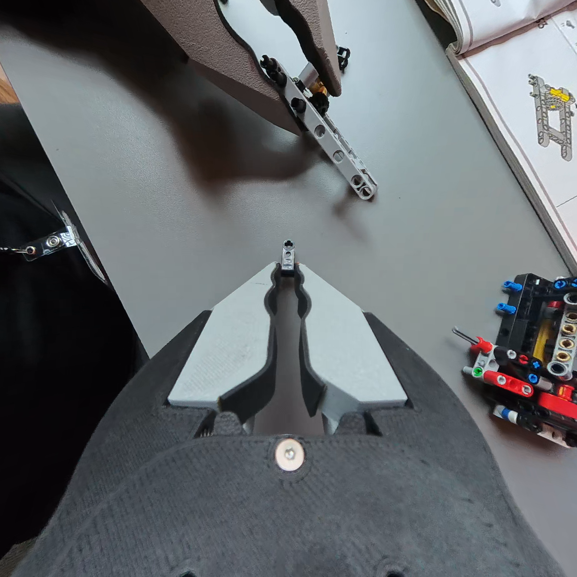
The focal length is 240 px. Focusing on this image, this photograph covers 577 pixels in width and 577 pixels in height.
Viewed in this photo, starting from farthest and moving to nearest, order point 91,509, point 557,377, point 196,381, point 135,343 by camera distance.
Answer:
point 135,343, point 557,377, point 196,381, point 91,509

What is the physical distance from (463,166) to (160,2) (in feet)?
0.63

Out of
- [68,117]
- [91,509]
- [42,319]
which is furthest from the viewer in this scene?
[42,319]

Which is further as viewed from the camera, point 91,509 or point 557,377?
point 557,377

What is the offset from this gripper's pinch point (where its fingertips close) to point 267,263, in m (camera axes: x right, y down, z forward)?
(-0.014, -0.003, 0.007)

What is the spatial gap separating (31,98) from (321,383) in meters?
0.25

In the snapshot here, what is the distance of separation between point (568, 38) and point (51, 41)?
361mm

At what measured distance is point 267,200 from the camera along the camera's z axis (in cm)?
16.2

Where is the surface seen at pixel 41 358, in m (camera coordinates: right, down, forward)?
(-0.185, 0.052, 0.181)

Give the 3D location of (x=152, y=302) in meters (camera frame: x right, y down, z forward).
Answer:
(-0.086, 0.009, 0.154)

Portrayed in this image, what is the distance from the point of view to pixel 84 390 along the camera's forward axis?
0.21m

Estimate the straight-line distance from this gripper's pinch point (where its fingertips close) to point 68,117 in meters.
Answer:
0.17

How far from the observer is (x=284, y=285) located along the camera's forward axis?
0.524ft

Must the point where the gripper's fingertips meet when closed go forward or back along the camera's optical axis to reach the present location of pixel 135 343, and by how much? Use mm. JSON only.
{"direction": "forward", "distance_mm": 105}

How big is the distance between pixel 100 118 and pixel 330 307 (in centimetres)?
19.4

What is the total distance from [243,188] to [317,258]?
6.8 cm

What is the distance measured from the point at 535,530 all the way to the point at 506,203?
8.62 inches

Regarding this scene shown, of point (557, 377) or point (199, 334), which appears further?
point (557, 377)

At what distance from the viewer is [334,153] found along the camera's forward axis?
0.13 meters

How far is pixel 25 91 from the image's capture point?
0.16 m

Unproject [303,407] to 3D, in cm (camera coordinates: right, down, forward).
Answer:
(1.0, 7.6, 15.5)

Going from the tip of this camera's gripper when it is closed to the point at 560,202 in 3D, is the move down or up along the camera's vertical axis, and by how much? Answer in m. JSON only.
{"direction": "up", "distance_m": 0.046}

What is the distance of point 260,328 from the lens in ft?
0.29

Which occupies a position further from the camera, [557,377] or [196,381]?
[557,377]

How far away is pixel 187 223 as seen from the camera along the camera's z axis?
159 mm

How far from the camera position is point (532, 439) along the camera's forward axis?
162 mm

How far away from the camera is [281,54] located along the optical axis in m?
0.17
